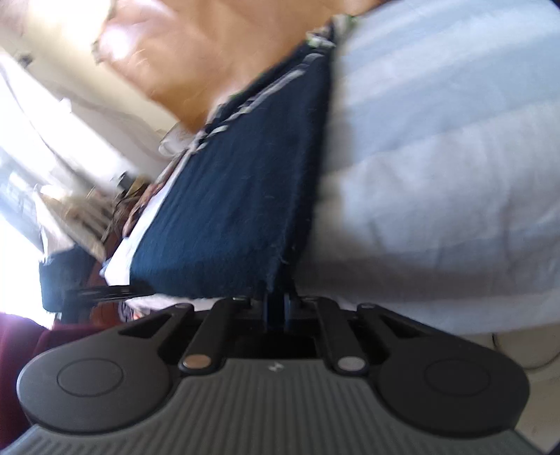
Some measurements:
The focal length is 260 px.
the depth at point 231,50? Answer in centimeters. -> About 54.9 centimeters.
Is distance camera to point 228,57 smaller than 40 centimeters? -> No
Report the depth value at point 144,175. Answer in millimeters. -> Point 144,175 sits about 934 millimeters away.
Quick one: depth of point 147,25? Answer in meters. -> About 0.492 meters.
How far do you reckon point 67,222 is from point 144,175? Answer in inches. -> About 14.7 inches.
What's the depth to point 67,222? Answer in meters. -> 0.743 meters from the camera.
